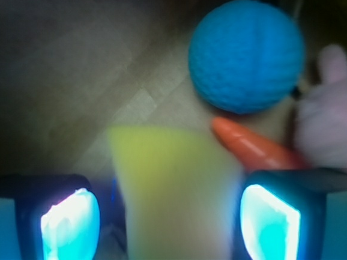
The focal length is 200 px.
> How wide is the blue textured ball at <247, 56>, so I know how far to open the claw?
1.5 inches or so.
